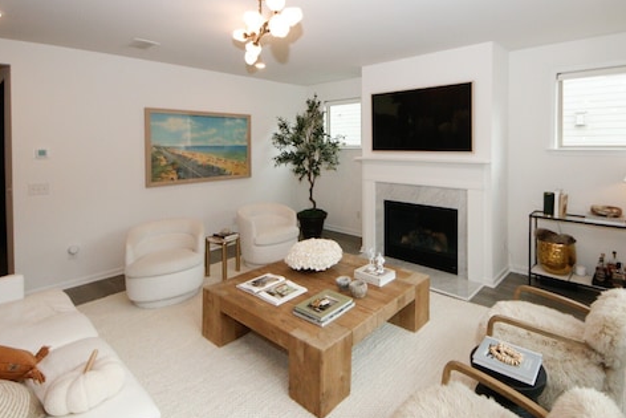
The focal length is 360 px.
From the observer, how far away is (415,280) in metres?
3.01

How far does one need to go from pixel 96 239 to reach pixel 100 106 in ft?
5.17

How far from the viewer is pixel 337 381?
221cm

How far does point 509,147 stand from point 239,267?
3.63 meters

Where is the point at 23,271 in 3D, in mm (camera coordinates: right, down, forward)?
(-3023, 647, 4227)

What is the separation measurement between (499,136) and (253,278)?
10.0 ft

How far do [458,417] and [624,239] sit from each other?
10.8ft

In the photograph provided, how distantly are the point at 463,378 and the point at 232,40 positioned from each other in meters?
3.75

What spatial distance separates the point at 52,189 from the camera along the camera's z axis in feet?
14.2

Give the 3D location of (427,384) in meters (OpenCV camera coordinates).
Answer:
(0.77, 1.16, 2.37)

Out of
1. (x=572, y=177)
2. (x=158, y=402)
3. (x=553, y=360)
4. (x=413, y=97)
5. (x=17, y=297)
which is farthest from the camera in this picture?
(x=413, y=97)

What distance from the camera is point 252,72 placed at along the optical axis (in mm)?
5517

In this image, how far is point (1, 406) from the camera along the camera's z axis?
1.50 m

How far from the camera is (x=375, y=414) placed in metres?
2.16

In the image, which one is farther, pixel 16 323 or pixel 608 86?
pixel 608 86

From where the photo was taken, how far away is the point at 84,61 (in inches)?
172

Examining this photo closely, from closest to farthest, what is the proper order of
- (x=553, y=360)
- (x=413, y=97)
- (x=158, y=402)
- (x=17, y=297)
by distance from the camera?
(x=553, y=360), (x=158, y=402), (x=17, y=297), (x=413, y=97)

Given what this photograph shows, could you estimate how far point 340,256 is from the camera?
327 cm

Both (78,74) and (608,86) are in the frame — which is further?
(78,74)

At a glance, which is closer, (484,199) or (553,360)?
(553,360)

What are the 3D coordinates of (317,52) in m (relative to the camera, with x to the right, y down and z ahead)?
(0.08, -1.84, 4.20)

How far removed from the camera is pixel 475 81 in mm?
3776

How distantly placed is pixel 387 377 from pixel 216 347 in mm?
1348
